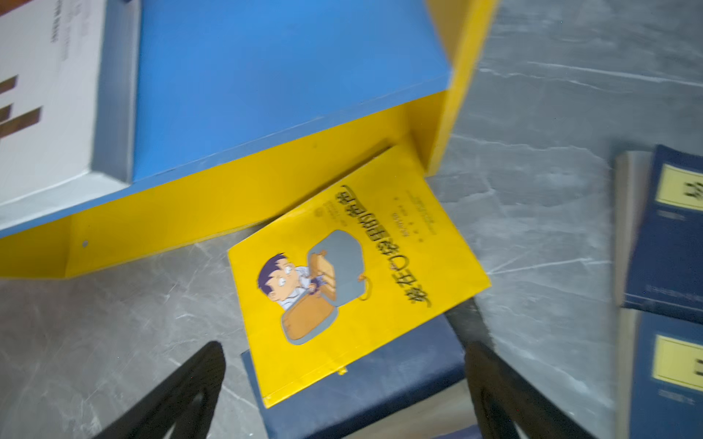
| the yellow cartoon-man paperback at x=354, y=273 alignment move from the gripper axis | right 0.012 m / down 0.060 m |
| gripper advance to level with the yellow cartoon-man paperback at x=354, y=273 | 0.116 m |
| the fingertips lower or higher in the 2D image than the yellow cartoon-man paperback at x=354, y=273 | lower |
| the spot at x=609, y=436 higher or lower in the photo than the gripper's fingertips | lower |
